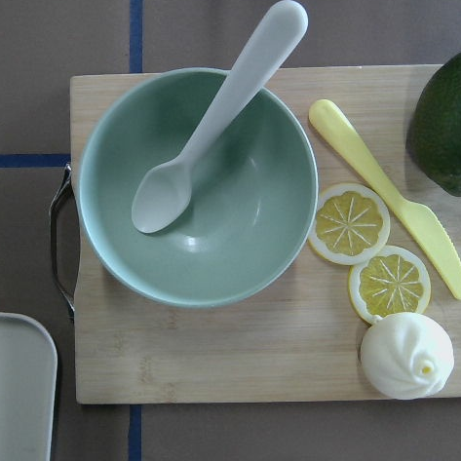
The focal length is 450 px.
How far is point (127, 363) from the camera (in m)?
0.32
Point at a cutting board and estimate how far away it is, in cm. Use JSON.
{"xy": [286, 344], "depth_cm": 32.1}
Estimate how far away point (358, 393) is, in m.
0.32
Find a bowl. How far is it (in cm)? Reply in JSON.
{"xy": [240, 234], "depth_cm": 29.2}
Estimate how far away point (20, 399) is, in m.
0.34
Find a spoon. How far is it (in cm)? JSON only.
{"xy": [162, 198], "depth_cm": 29.1}
